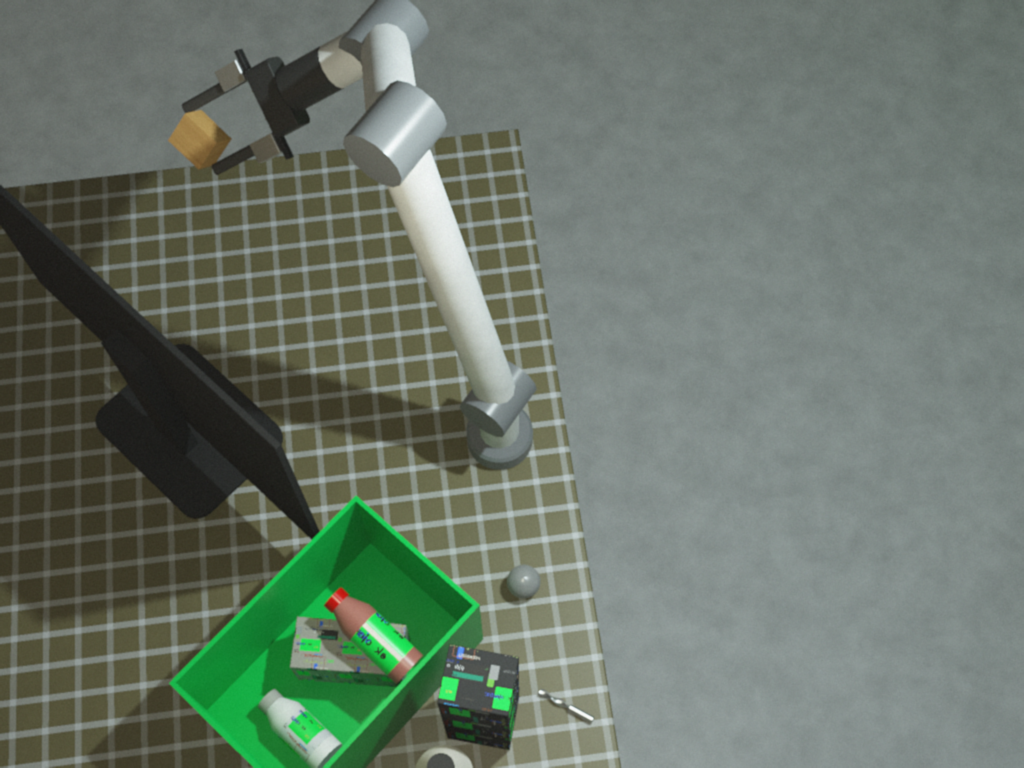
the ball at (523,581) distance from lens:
5.6 feet.
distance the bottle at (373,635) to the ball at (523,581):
0.7 feet.
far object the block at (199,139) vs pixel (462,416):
Pixel (462,416).
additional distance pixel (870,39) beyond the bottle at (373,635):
5.4 feet.
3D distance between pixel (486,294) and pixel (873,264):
4.5 feet.
